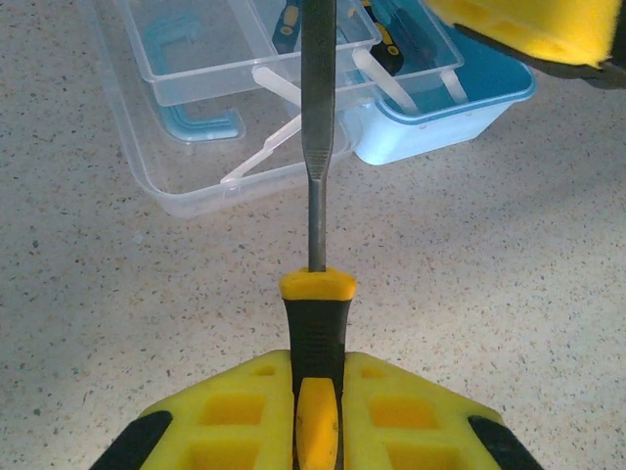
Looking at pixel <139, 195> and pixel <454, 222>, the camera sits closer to pixel <139, 195>.
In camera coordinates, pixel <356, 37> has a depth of 8.3 inches.
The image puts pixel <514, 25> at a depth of 3.6 inches.
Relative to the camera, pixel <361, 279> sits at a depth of 11.5 inches.
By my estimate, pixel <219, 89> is 7.4 inches from the camera.
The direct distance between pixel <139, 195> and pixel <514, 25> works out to 10.2 inches.
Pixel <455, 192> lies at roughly 13.5 inches from the camera.
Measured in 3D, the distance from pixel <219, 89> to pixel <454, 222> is 9.0 inches.
